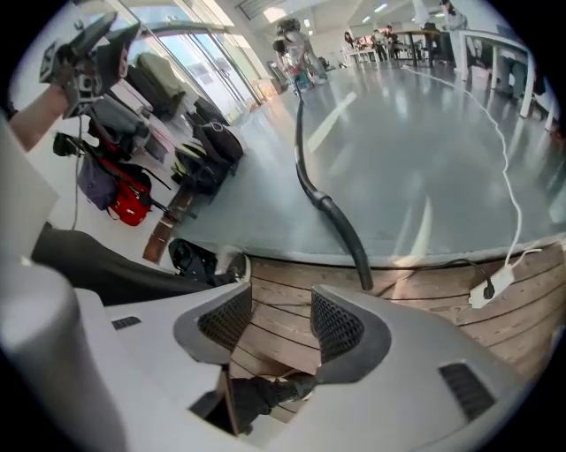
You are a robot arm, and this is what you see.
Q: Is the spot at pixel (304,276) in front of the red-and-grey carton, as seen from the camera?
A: no red-and-grey carton in this image
Q: Locate the hose and estimate the distance from the camera (centimeters).
A: (340,225), 32.1cm
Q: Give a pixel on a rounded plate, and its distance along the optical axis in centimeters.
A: no rounded plate visible
